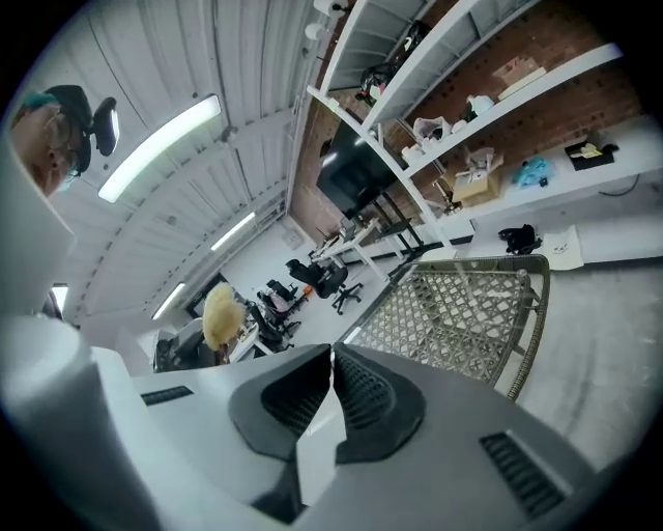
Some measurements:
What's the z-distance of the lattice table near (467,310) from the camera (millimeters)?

From the viewpoint of this photo, the lattice table near (467,310) is 335 millimeters away.

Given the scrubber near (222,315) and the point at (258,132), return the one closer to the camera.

Of the two, the scrubber near (222,315) and the point at (258,132), the one nearest the camera is the scrubber near (222,315).

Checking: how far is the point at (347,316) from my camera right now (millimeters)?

From the viewpoint of this photo, the point at (347,316) is 2038 millimeters away.

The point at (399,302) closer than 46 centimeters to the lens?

Nope

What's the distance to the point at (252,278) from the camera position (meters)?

The estimated depth of the point at (252,278) from the camera is 4.152 meters.

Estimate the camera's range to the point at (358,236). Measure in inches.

Seen from the camera, the point at (358,236) lies at a depth of 78.4 inches.

